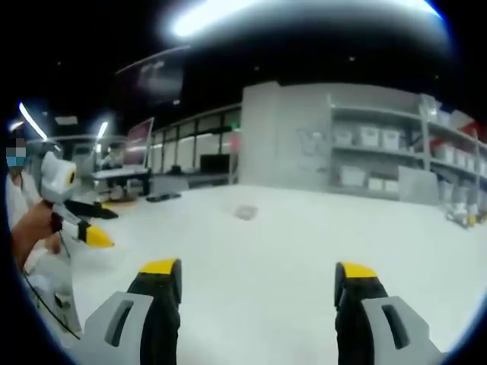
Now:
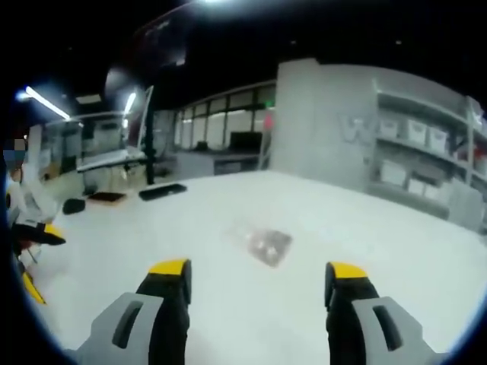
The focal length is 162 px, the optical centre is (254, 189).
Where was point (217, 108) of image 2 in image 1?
[186, 132]
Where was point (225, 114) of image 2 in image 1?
[194, 138]
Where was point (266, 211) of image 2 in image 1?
[240, 202]
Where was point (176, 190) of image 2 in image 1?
[174, 196]
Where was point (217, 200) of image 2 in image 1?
[205, 200]
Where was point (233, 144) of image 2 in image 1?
[203, 166]
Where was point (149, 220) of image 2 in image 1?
[164, 210]
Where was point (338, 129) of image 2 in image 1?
[299, 144]
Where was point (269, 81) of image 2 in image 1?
[235, 105]
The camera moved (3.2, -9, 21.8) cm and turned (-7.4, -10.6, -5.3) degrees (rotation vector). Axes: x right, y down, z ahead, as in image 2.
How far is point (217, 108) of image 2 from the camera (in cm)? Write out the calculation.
In image 1: (186, 132)
Lens distortion: too large to triangulate
Depth by eye ≈ 408.6 cm
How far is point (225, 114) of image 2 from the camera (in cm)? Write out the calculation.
In image 1: (194, 138)
Lens distortion: too large to triangulate
Depth by eye ≈ 399.1 cm
